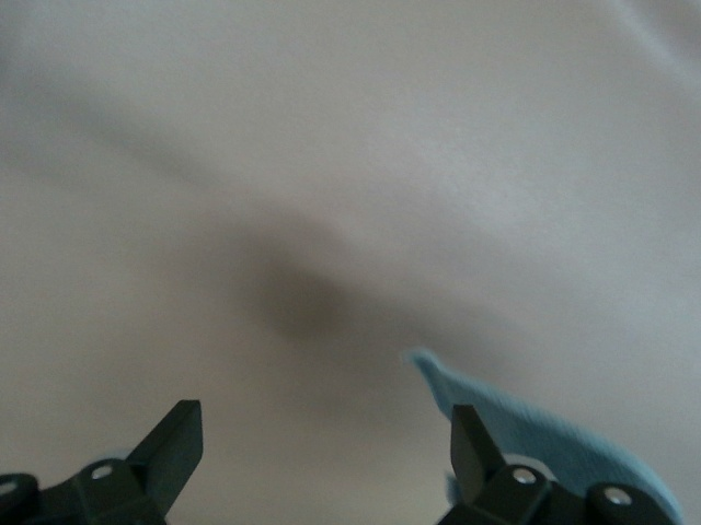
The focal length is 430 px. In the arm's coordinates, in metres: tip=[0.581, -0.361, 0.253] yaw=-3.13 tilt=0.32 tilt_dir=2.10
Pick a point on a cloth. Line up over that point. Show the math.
Cloth: at (583, 459)
Going straight down, the gripper lands at: (297, 239)
Gap right in the picture ≈ 0.107 m
Gap up in the picture ≈ -0.026 m
Picture right, in the arm's axes = (cos(yaw), sin(yaw)) = (cos(-3.13), sin(-3.13)) = (-1.000, -0.012)
Picture up, in the arm's axes = (-sin(yaw), cos(yaw)) = (0.012, -1.000)
Move = gap right * picture right + gap up * picture up = 0.107 * (-1.000, -0.012) + (-0.026) * (0.012, -1.000) = (-0.107, 0.025) m
Target = tip + move = (0.581, -0.361) + (-0.107, 0.025) = (0.474, -0.336) m
Length of the move = sqrt((-0.107)^2 + 0.025^2) = 0.110 m
Lined up already (within 0.02 m)? 0.110 >= 0.02, so no
